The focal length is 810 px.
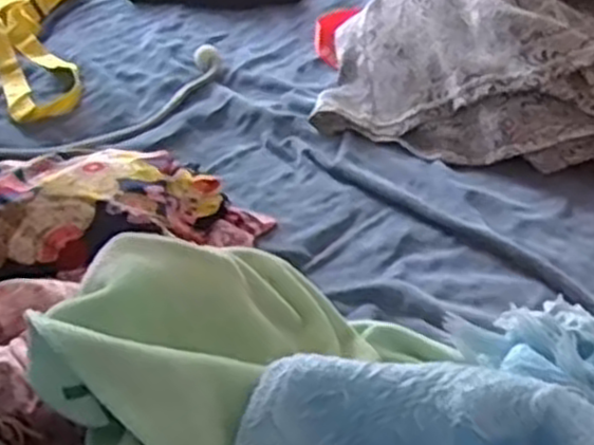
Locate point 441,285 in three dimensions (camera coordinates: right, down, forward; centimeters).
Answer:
(9.3, 4.1, 52.6)

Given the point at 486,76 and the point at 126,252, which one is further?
the point at 486,76

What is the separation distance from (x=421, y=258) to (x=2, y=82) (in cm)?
52.7

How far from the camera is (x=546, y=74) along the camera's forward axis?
24.78 inches

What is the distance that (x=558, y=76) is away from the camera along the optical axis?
24.61 inches

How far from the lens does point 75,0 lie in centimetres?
108.1

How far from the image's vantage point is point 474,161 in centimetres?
66.6

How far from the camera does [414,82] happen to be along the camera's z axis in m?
0.72

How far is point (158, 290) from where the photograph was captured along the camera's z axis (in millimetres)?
333

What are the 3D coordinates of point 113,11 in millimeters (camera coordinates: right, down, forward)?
(-234, -270, 1046)

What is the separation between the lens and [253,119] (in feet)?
2.53

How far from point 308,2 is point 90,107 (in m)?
0.36

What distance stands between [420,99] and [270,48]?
0.27 m

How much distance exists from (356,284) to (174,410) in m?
0.26

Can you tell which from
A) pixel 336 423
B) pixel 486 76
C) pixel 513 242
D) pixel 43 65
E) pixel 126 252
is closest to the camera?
pixel 336 423

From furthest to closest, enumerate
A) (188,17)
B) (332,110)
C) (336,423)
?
(188,17) > (332,110) > (336,423)

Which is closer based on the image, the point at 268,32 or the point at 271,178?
the point at 271,178

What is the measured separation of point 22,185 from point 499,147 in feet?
1.19

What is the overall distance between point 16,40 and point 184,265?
68.4cm

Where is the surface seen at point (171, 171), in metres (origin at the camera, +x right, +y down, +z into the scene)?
(-0.093, -0.038, 0.605)

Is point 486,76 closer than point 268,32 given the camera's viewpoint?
Yes

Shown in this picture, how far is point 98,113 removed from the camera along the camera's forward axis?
2.635 ft

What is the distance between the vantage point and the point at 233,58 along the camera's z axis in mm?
904
